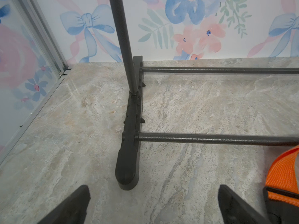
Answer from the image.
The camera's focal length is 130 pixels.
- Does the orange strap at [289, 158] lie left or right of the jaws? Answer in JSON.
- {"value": "right"}
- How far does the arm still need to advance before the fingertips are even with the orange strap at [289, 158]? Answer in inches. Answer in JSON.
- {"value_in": 2.8}
